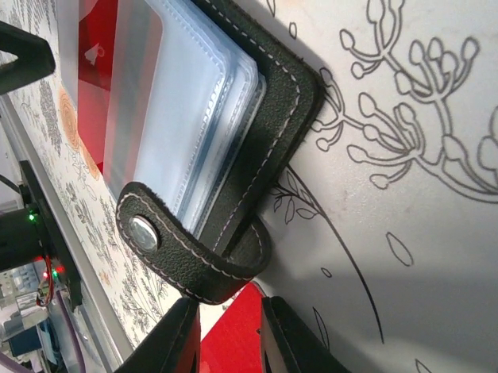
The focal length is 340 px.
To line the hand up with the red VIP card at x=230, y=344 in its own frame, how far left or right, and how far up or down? 0.2 centimeters left and 3.1 centimeters down
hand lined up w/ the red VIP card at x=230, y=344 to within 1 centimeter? no
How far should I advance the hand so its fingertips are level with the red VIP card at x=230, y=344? about 1.6 centimeters
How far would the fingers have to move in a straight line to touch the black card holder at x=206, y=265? about 2.8 centimeters
